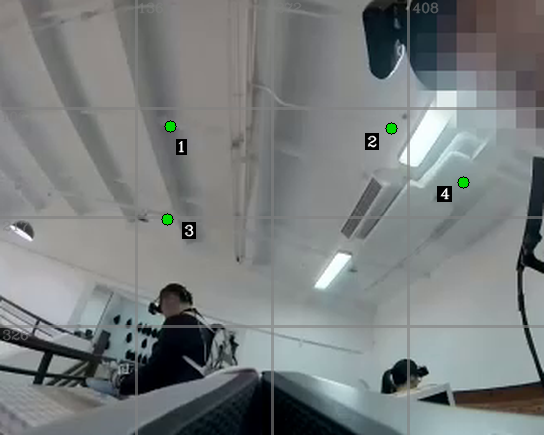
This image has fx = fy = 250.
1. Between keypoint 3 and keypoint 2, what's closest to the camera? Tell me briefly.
Keypoint 2.
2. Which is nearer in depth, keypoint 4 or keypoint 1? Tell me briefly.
Looks like keypoint 4.
